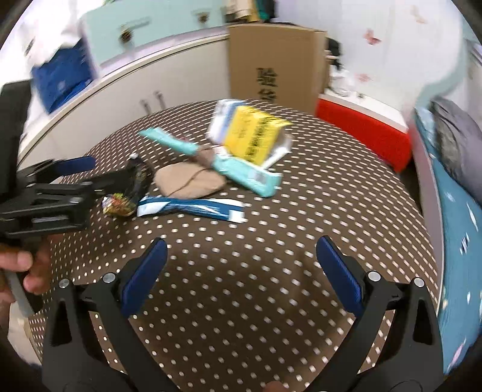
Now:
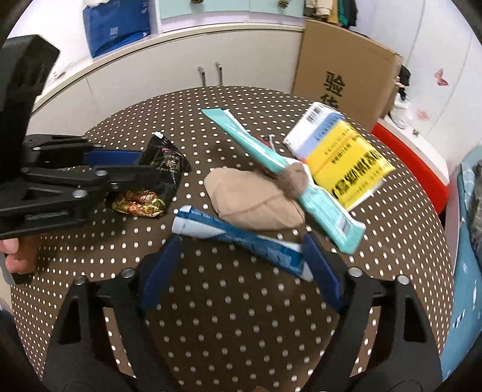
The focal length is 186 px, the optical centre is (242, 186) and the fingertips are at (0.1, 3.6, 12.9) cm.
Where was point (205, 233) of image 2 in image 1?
[157, 207]
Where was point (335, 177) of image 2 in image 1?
[244, 147]
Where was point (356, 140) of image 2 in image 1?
[252, 115]
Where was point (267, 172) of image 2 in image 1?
[191, 159]
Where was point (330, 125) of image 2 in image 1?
[232, 112]
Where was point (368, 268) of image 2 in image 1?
[295, 204]
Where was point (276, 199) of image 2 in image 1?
[200, 173]
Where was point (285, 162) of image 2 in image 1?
[196, 147]
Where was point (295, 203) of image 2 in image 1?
[214, 172]
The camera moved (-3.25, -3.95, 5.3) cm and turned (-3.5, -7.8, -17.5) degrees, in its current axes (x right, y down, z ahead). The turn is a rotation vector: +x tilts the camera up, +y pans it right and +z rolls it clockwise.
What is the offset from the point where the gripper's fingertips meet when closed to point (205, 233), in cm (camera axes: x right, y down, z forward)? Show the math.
Same point in image 1: (157, 207)
Lens distortion: small
With the camera's turn undone = (157, 207) rotated by (3.5, 7.8, 17.5) degrees = (185, 174)
Parallax in y = 174 - 233 = -59 px
Pixels from centre = 174 - 186 = -12 px
Depth = (focal length × move down - pixels from centre × move ahead) / parallax = (186 × (-3.95) - (-12) × 5.3) / (-59) = (-734.7 - (-63.6)) / (-59) = -671.1 / (-59) = 11.4 cm
Right of the camera = (x - centre x) × depth / focal length = (205 - 242) × 11.4 / 186 = -2.3 cm
Down from the camera = (y - centre y) × depth / focal length = (233 - 186) × 11.4 / 186 = 2.9 cm
Offset = (right, down, depth) - fingertips = (-2.3, 2.9, 11.4) - (0.1, 3.6, 12.9) = (-2.4, -0.7, -1.5) cm
Between the fingers? maybe
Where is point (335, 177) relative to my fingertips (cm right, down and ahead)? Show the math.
Same point in image 1: (244, 147)
Lens distortion: too large to triangulate
Depth ≈ 13.9 cm
Right of the camera ≈ 7.6 cm
Down from the camera ≈ -0.7 cm
Offset = (right, down, depth) - fingertips = (7.6, -0.7, 13.9) - (0.1, 3.6, 12.9) = (7.5, -4.3, 1.0) cm
Between the fingers? no
